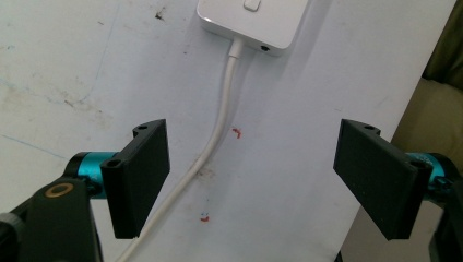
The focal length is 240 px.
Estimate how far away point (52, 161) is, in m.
0.245
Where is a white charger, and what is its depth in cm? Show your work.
Position in the image: (261, 21)
Edges: (203, 27), (297, 27)
Size in pixels = 297 - 203 = 94 px
True size ≈ 8.3 cm
Depth = focal length · true size / size in pixels = 240 · 8.3 / 94 = 21.2 cm
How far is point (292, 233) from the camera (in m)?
0.246
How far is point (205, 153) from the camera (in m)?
0.236
